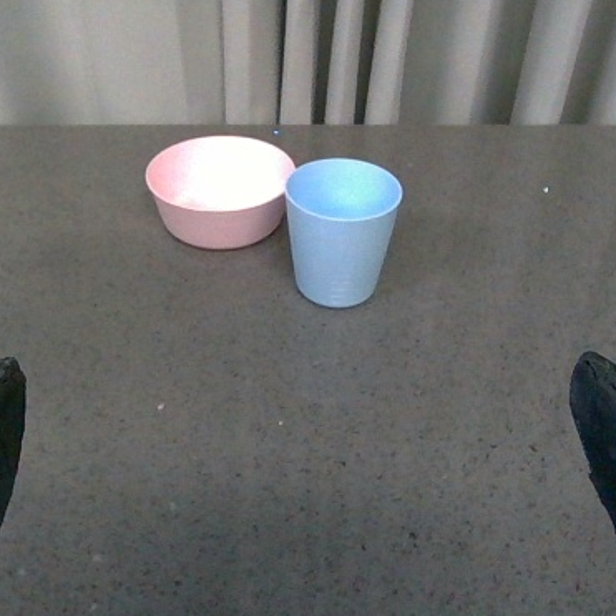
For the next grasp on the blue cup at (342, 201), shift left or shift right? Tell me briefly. right
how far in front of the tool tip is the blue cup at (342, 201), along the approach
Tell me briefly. Around 34.7 centimeters to go.
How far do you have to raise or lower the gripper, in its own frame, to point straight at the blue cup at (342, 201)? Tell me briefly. Move the gripper 15.5 centimeters down.
